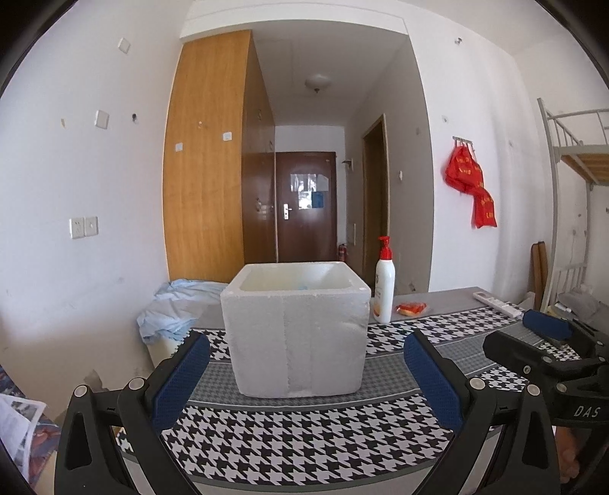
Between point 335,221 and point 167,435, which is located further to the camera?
point 335,221

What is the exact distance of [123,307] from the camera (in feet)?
3.119

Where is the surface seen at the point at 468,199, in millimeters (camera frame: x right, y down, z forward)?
(1183, -478, 1364)

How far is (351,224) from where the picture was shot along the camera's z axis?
3626 mm

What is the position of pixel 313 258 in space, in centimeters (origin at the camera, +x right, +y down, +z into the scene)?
(12.7, -11.3, 409.3)

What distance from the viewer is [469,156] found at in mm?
1215

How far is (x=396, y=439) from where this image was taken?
208 millimetres

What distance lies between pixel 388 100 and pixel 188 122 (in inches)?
71.77

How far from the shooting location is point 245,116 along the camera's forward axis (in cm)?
137.8

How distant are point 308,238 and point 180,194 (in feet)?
9.132

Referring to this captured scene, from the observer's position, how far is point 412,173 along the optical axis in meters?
1.623

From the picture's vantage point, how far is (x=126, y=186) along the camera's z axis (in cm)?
95.7

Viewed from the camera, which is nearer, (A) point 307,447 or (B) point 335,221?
(A) point 307,447

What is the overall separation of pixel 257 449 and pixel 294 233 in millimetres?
3859

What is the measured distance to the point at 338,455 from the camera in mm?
197

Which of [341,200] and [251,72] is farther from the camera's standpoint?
[341,200]

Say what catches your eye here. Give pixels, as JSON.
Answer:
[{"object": "metal bunk bed", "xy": [571, 152]}]

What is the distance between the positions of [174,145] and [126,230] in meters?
0.711
